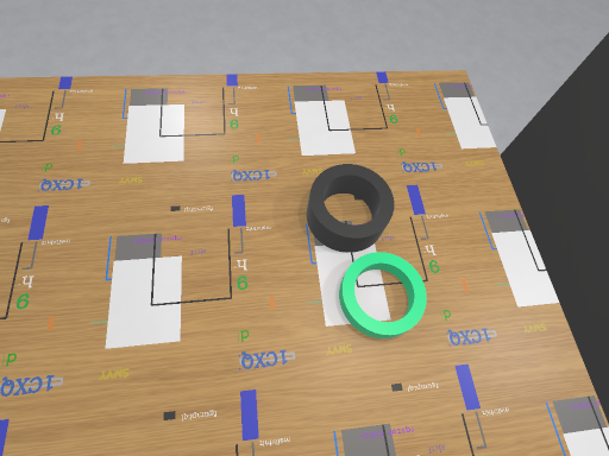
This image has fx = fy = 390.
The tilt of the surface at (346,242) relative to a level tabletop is 89 deg.
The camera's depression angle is 63 deg.
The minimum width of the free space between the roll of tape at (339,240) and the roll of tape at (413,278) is 14mm.
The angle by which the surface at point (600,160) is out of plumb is 0 deg.
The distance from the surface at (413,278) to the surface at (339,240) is 106mm.
